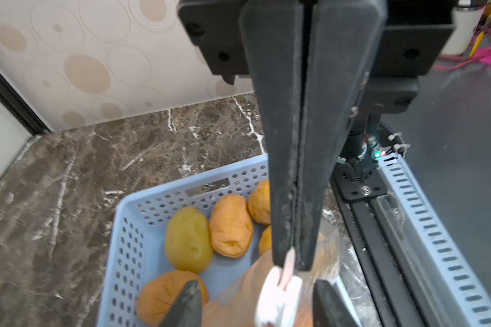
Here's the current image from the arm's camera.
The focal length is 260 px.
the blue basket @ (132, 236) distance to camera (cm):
37.0
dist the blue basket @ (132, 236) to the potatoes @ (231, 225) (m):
0.147
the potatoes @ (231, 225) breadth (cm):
6.2
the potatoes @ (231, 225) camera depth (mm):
355
